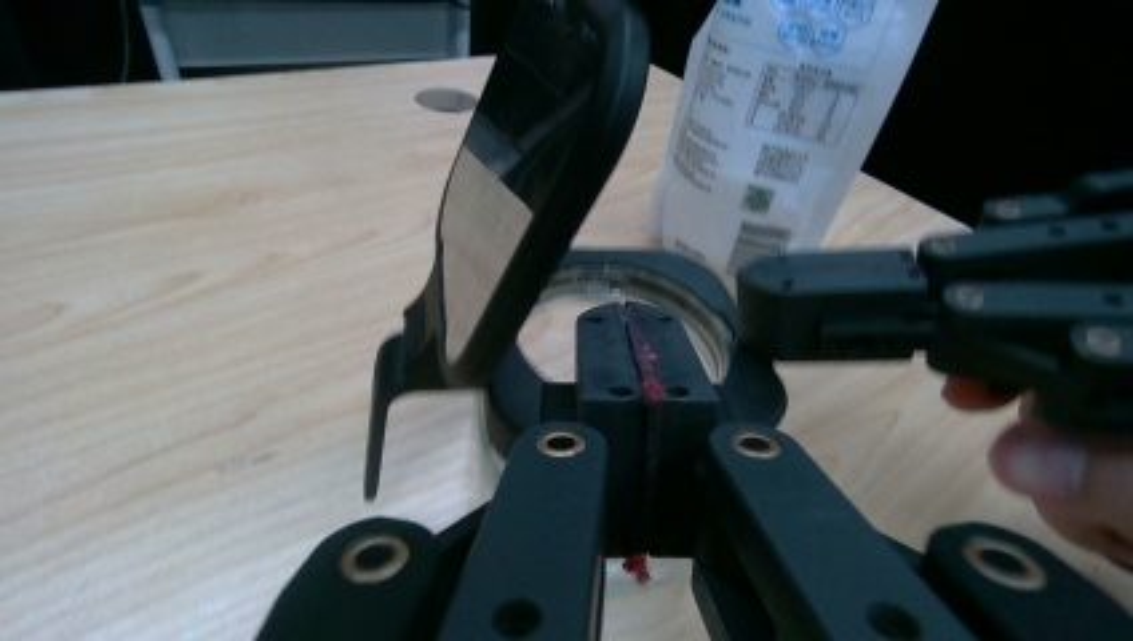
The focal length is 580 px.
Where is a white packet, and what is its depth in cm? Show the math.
Position in the image: (797, 70)
Edge pixels: (687, 74), (863, 152)
Size in pixels = sqrt((863 - 687)^2 + (152 - 74)^2) = 193 px
Real size: about 8.6 cm
Depth = focal length * real size / size in pixels = 580 * 8.6 / 193 = 25.8 cm
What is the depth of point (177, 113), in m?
0.38
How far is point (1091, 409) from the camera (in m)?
0.11
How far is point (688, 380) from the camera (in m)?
0.09
